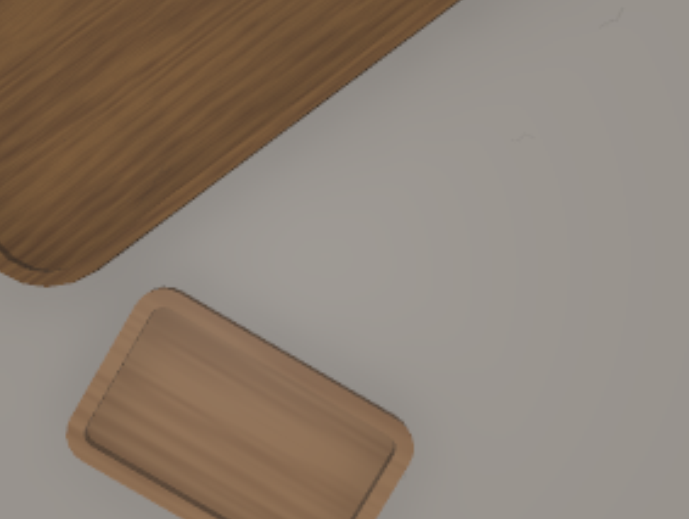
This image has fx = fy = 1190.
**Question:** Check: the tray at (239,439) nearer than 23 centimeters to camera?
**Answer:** Nope.

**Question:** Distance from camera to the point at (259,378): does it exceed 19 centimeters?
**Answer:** Yep.

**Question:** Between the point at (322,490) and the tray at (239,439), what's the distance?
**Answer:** 4 centimeters.

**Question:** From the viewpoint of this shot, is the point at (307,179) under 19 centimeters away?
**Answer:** Nope.

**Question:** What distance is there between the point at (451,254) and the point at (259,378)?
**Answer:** 8 centimeters.

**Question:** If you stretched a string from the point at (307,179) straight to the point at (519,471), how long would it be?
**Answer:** 13 centimeters.

